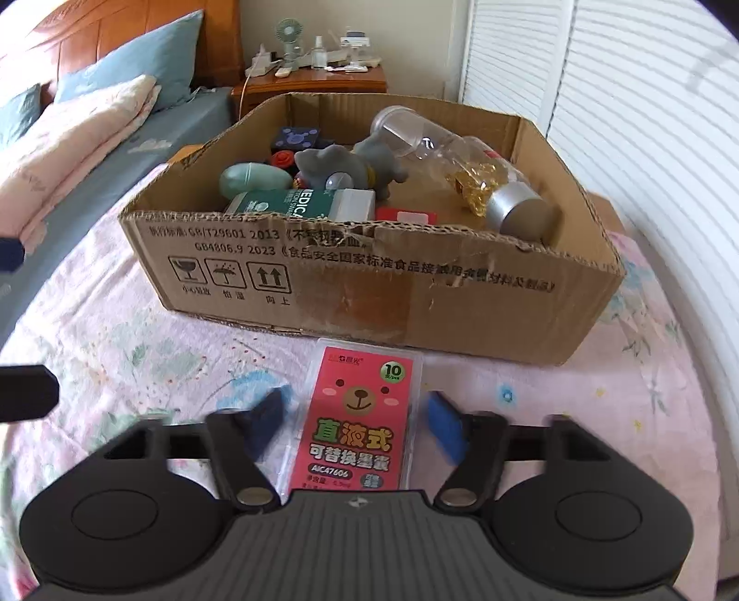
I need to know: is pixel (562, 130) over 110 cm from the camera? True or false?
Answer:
False.
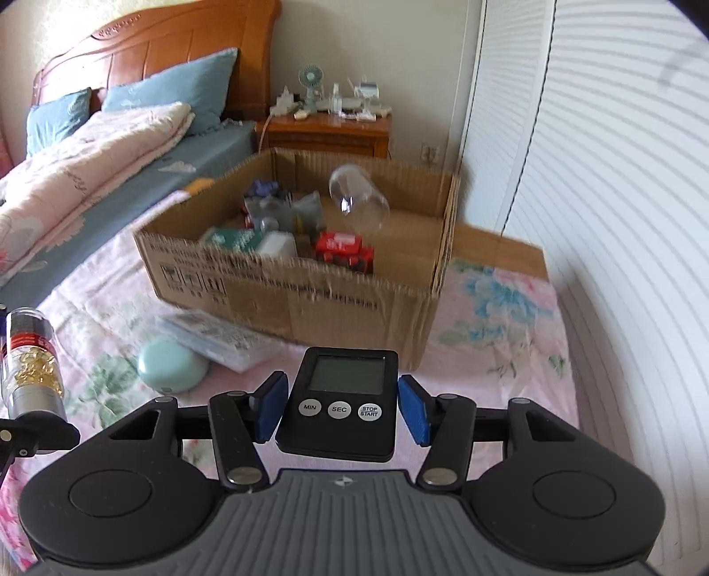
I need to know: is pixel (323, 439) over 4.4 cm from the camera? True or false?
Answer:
True.
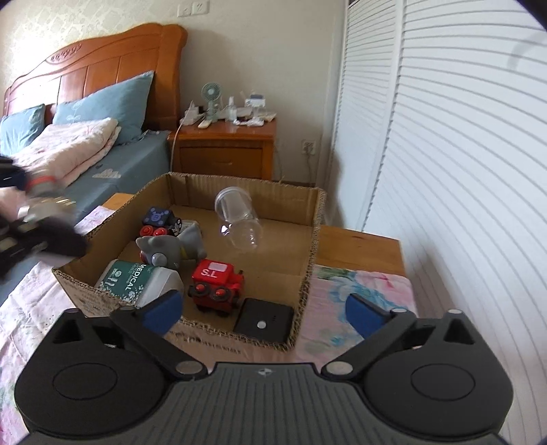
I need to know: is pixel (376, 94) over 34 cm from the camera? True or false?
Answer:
True.
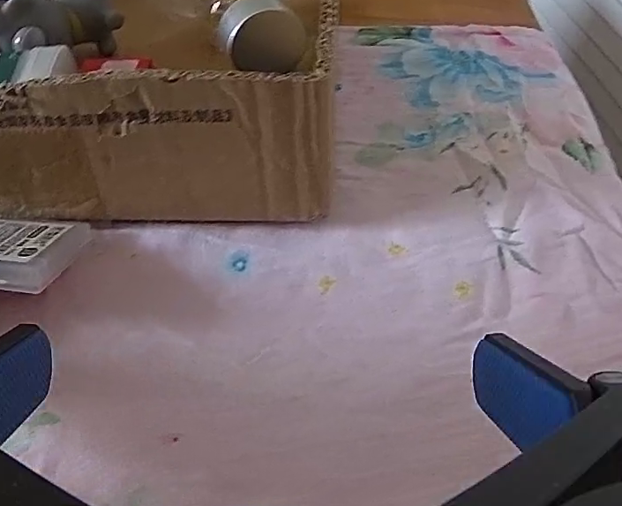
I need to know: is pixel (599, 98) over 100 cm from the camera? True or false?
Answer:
False.
